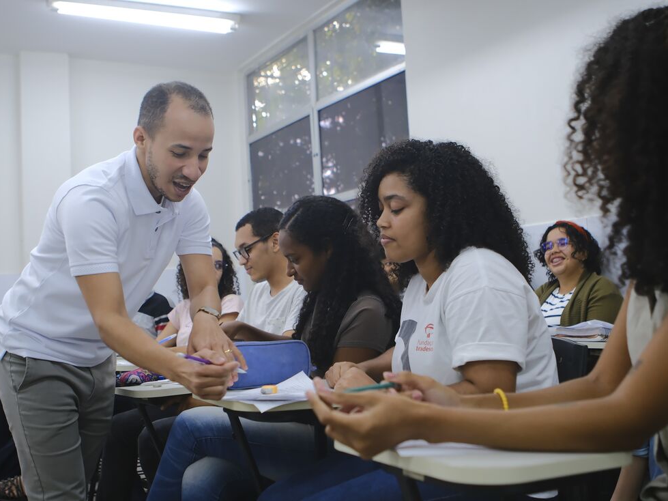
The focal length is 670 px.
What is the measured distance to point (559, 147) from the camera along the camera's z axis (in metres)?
3.61

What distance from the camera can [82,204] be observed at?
1.67m

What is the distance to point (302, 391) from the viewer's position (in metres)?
1.55

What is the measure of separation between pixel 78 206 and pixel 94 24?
180 inches

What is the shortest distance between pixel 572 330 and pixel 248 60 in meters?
4.95

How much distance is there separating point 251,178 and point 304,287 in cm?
485

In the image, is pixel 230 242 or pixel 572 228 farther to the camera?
pixel 230 242

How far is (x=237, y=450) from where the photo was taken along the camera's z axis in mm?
1892

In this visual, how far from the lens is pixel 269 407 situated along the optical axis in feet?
4.70

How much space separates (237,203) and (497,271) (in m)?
5.88

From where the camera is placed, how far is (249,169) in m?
7.02

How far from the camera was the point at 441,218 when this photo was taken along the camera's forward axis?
5.10 feet

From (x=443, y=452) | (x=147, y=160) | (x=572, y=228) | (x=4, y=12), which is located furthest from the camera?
(x=4, y=12)

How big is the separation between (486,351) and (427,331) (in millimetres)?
231

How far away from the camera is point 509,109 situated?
3.96 m

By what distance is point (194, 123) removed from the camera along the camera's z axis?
1753 millimetres

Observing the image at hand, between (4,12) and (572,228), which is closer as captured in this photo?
(572,228)

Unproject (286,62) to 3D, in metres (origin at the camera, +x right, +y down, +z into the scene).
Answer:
(-0.45, -1.81, 6.40)

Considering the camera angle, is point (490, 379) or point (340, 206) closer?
point (490, 379)

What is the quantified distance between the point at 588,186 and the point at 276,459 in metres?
1.13

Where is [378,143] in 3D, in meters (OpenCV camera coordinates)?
(0.35, -0.84, 5.22)

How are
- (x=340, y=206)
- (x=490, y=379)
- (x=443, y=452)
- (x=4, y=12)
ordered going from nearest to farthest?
(x=443, y=452) → (x=490, y=379) → (x=340, y=206) → (x=4, y=12)

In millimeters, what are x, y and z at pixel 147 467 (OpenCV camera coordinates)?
(-665, 773, 2375)
